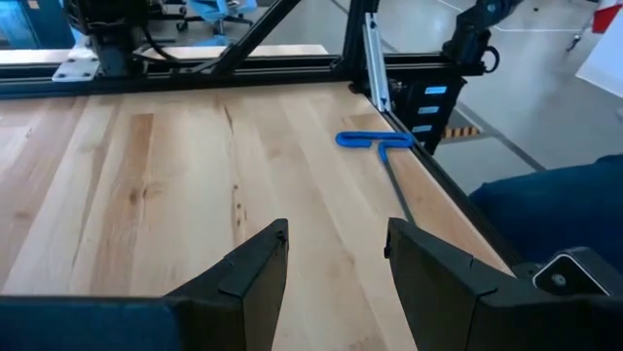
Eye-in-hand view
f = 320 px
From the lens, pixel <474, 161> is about 1.708m away.
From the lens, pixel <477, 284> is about 0.063m away.
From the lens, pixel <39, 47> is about 1.799m away.
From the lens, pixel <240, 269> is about 0.068m away.
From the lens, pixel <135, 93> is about 0.461m away.
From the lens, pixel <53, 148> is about 0.355m away.
